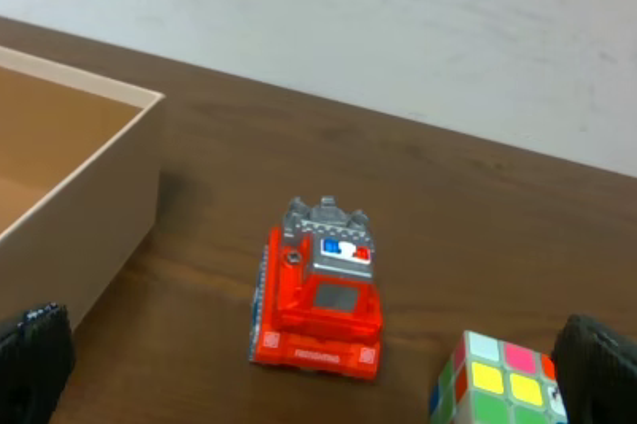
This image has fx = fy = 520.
Query: Suppose you tipped the photo onto its side so its top edge faced right. Which of the multicoloured plastic puzzle cube near [494, 396] or the red toy would sit nearer the left edge?
Result: the multicoloured plastic puzzle cube
Query: If a divider is placed between the red toy and the multicoloured plastic puzzle cube near [494, 396], on which side of it in the image does the red toy end up, left or right?
Result: left
Query: From the camera's view, which side of the red toy faces away from the multicoloured plastic puzzle cube near [494, 396], right or left, so a sideways reach there won't hit the multicoloured plastic puzzle cube near [494, 396]?
Result: left
